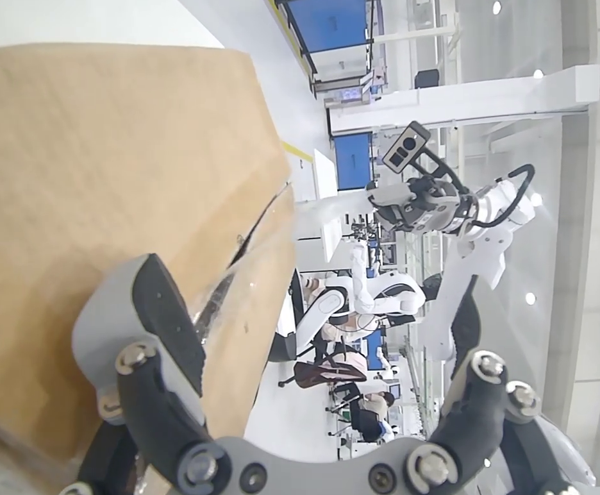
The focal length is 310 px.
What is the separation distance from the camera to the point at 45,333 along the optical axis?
0.088 m

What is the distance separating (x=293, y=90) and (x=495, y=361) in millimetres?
4351

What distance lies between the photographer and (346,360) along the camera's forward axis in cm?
271.3

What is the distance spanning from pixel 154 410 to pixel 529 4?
6.357m

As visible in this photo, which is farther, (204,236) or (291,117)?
(291,117)

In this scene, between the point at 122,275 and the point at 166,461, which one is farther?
the point at 122,275

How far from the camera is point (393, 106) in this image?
5.344 meters

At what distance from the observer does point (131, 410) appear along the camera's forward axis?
6.7cm

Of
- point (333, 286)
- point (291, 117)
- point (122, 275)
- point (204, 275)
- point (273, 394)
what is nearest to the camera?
point (122, 275)

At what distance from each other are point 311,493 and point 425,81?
21.146ft

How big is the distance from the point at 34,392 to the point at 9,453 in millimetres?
17

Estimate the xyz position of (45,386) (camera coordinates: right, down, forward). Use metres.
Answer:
(-0.072, 0.039, 0.086)

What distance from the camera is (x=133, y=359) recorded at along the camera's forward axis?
7.5 centimetres

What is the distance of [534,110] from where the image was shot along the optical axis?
4153mm

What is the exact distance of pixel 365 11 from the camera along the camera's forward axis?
11.505ft

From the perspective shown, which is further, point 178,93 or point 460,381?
point 178,93

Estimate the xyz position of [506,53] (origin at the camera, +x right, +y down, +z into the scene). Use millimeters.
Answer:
(3398, -3222, 4811)

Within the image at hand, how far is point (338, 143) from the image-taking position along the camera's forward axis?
6.426 meters

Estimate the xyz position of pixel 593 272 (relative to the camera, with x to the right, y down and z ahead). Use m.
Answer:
(4.091, 0.336, 3.848)

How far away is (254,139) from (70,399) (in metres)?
0.216

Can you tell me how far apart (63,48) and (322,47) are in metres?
4.965

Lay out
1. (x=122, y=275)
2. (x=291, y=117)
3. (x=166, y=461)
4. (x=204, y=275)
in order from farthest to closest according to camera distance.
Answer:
(x=291, y=117), (x=204, y=275), (x=122, y=275), (x=166, y=461)

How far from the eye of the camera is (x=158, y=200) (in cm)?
14.1
